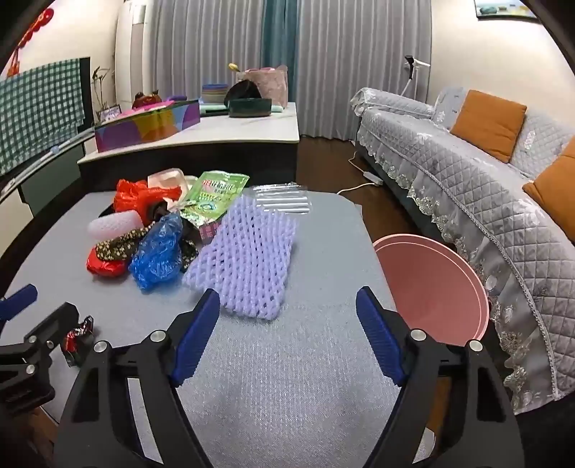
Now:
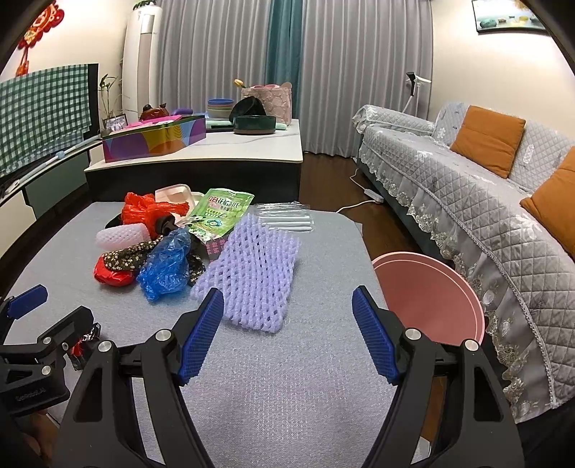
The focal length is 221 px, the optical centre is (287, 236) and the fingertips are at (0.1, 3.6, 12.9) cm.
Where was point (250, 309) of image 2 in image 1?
[245, 295]
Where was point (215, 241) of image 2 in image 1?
[208, 225]
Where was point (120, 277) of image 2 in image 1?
[112, 267]
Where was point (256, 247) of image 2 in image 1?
[251, 229]
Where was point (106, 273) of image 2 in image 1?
[98, 263]
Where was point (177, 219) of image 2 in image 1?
[170, 205]
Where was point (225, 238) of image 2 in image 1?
[219, 221]
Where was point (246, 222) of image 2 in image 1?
[240, 204]
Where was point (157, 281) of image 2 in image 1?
[148, 269]
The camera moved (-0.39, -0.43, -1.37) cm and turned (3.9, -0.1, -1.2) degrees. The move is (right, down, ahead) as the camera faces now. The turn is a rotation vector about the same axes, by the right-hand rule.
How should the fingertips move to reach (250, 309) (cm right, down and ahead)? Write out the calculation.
Same point in image 1: (245, 295)
Lens distortion: small
Without the rotation = (245, 295) rotated by (-3.9, 0.1, 1.2) degrees = (243, 310)
Disparity in x = 243 - 250 = -7 px, too small to triangulate
Depth ≈ 21.3 cm
Right of the camera ≈ -3.7 cm
Down from the camera ≈ 7.3 cm
From the fingertips = (right, down, depth) - fingertips = (-3.7, 7.3, 21.3) - (0.1, 3.6, 12.9) = (-3.8, 3.7, 8.4) cm
Would the fingertips close on that exact spot? no
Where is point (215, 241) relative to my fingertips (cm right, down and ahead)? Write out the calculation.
Same point in image 1: (208, 225)
Lens distortion: small
Without the rotation = (208, 225) rotated by (-3.9, 0.1, 1.2) degrees = (209, 238)
Disparity in x = 209 - 215 = -6 px, too small to triangulate
Depth ≈ 28.4 cm
Right of the camera ≈ -9.6 cm
Down from the camera ≈ 0.6 cm
From the fingertips = (right, down, depth) - fingertips = (-9.6, 0.6, 28.4) - (0.1, 3.6, 12.9) = (-9.7, -3.0, 15.5) cm
Would the fingertips close on that exact spot? no
